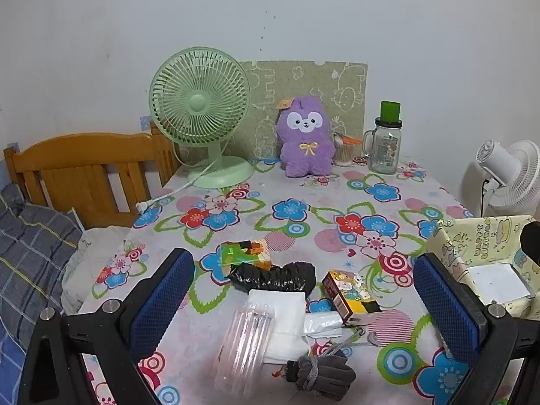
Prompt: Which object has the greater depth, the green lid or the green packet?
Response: the green lid

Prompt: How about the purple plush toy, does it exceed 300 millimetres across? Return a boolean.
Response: false

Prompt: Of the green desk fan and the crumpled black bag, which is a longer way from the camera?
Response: the green desk fan

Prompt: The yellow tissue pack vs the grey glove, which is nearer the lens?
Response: the grey glove

